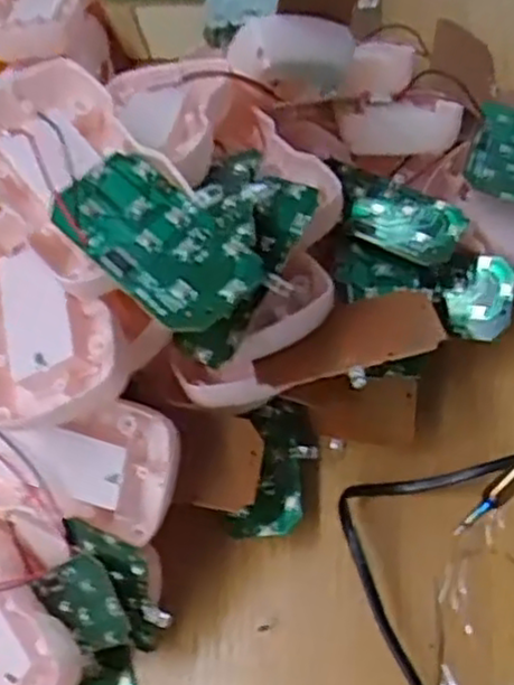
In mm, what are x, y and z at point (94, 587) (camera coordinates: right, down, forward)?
(-62, 95, 296)

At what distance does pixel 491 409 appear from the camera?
350 mm

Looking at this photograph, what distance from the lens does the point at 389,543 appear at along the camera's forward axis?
32.8cm

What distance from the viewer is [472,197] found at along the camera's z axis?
349mm

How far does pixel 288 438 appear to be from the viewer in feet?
1.128

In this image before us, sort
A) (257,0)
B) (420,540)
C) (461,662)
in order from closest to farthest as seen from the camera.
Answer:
(461,662) → (420,540) → (257,0)

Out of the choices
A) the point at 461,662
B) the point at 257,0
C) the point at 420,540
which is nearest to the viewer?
the point at 461,662

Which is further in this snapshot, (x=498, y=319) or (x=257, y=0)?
(x=257, y=0)

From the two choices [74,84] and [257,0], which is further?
[257,0]

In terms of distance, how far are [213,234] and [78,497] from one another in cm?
11.4

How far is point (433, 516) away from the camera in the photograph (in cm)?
32.8

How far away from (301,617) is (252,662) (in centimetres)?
2.8

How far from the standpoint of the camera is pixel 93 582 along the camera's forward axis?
29.7 cm

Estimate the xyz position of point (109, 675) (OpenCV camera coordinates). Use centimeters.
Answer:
(-6.4, 14.4, 32.2)

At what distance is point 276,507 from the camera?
33.1 cm

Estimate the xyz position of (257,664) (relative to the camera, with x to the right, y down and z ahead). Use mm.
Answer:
(-1, 138, 314)

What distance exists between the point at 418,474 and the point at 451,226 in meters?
0.109

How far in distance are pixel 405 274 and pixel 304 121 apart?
0.091m

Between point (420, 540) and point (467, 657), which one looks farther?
point (420, 540)

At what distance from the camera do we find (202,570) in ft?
1.112

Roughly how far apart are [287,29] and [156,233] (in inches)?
4.99

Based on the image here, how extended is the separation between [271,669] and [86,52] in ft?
1.108

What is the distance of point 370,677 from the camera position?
0.300 m
